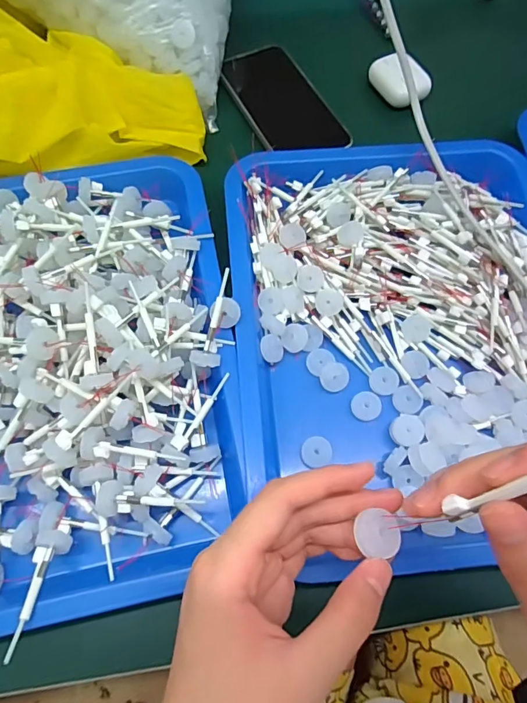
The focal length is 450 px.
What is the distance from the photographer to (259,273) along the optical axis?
1.151 ft

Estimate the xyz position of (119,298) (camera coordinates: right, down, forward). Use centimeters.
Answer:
(-10.1, -3.7, 31.6)

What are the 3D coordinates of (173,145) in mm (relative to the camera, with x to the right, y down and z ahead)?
(-81, -184, 405)

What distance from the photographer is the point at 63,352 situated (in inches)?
12.03

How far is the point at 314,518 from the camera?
0.21 m

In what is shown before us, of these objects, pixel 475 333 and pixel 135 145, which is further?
pixel 135 145

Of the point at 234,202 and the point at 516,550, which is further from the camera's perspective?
the point at 234,202

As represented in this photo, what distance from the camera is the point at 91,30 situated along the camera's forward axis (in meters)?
0.40

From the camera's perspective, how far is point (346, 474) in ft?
0.64

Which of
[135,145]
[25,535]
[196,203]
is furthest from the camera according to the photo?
[135,145]

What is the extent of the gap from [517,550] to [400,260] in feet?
0.80

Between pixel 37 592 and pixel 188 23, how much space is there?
17.71 inches

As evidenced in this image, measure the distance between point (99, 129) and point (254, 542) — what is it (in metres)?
0.37

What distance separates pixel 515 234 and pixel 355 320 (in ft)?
0.48

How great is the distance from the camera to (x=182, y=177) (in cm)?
37.5

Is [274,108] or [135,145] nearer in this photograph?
[135,145]

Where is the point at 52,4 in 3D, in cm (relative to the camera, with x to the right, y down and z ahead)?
(-18.1, -29.6, 38.6)

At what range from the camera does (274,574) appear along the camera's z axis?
0.21 metres

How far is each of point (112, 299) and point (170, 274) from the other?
0.150 ft

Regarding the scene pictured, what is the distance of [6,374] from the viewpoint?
29.3 cm

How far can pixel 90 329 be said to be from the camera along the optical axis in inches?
11.27

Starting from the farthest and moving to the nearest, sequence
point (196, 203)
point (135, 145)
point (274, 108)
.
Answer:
point (274, 108) → point (135, 145) → point (196, 203)

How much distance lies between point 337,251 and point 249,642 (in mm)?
279
